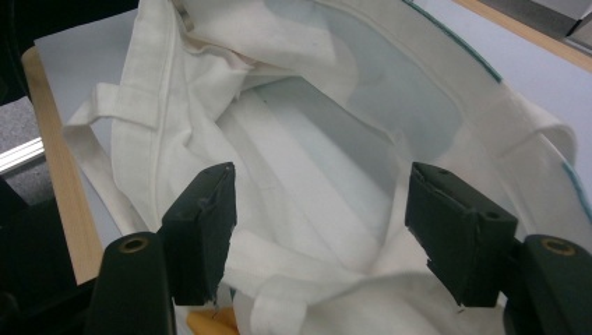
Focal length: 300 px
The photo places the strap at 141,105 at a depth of 211 millimetres.
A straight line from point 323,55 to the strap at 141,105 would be 143 millimetres long.
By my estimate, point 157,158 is 211 millimetres from the camera.
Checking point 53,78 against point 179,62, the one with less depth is point 179,62.
